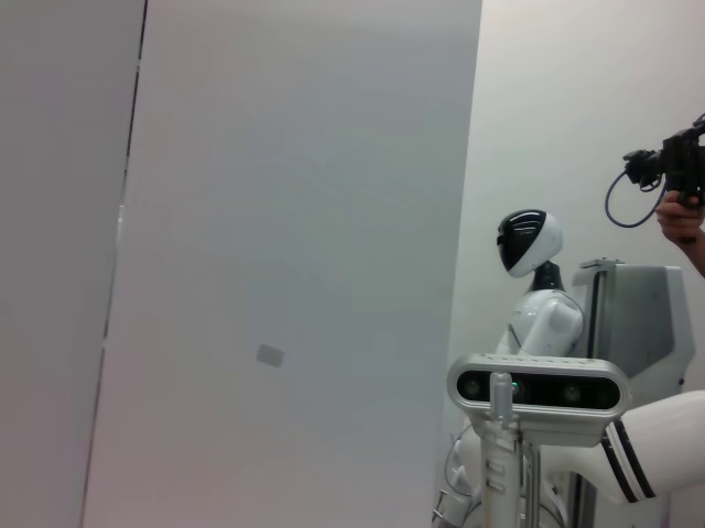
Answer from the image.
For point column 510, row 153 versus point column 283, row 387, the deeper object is point column 510, row 153.
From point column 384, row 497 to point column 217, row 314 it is 28 centimeters.
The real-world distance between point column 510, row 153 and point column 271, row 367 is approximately 215 centimeters.
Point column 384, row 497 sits 75 centimeters from the camera.
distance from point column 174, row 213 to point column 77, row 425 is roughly 26 centimeters
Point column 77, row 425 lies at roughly 76 centimeters from the camera.
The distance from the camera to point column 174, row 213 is 79 centimeters.
